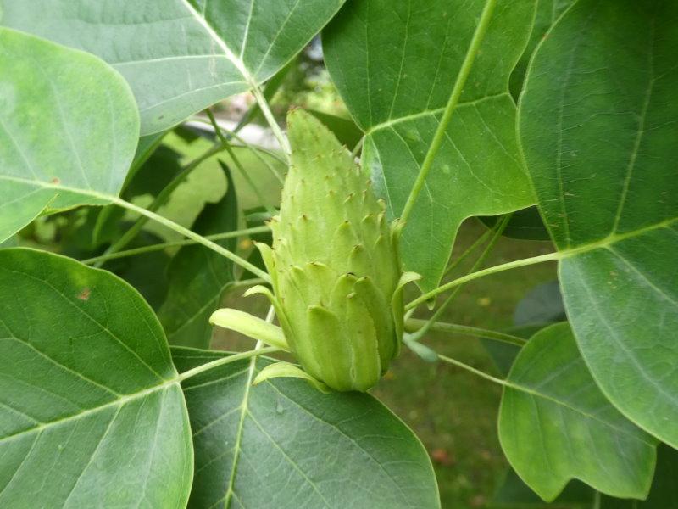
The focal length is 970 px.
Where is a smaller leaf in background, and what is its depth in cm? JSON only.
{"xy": [200, 275], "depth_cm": 30.8}
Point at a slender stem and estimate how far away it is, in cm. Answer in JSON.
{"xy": [172, 243], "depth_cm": 27.0}
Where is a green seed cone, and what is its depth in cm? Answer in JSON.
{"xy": [336, 265], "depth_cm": 19.6}
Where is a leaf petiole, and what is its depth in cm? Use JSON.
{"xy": [483, 274], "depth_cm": 21.1}
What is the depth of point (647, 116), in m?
0.197
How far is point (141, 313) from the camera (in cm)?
22.3
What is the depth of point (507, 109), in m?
0.227
